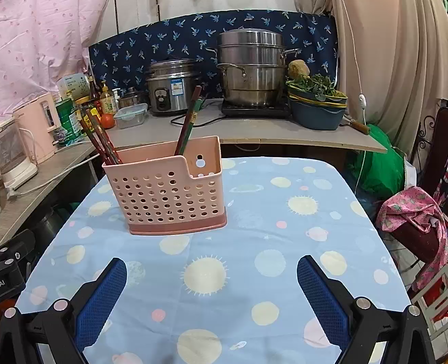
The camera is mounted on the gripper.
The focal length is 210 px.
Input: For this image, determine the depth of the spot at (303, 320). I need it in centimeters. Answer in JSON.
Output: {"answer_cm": 20.7}
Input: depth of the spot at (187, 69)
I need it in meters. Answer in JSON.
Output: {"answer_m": 0.830}
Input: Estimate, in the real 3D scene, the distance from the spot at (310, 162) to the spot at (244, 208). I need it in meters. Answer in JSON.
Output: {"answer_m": 0.281}
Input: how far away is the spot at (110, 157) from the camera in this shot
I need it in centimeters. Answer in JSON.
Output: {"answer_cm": 31.2}
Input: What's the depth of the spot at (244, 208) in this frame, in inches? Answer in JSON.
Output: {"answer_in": 15.8}
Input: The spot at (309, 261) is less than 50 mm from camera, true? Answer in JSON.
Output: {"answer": false}
